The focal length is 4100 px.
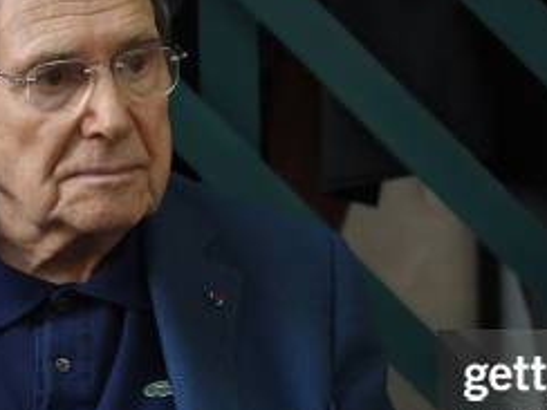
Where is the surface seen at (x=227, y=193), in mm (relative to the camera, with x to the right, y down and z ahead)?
(-64, -16, 5673)

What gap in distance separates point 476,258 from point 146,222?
429cm

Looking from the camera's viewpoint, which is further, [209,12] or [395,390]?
[395,390]

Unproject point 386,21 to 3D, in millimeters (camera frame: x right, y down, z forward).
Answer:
(166, -269, 6006)

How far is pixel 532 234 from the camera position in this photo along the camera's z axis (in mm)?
5930

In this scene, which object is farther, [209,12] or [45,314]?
[209,12]

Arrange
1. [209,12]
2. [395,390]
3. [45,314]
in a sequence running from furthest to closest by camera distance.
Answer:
[395,390] → [209,12] → [45,314]

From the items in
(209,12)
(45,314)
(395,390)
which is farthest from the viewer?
(395,390)

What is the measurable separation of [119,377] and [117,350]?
0.08 m

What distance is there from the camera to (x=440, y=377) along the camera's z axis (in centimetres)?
581

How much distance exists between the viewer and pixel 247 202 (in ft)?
16.7

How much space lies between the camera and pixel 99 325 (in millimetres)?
4665

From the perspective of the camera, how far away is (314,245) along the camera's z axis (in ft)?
16.2

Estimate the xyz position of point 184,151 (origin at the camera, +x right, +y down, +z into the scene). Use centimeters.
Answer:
(-12, -7, 561)

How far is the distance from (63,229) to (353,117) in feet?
4.42

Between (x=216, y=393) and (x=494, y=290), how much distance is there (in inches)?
177

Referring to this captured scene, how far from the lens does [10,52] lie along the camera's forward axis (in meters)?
4.57

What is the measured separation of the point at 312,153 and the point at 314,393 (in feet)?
6.23

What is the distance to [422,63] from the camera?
602 cm

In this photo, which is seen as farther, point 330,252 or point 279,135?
point 279,135

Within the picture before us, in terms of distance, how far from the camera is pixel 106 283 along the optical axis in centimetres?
469

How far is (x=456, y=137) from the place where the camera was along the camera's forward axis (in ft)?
19.9

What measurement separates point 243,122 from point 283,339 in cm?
105
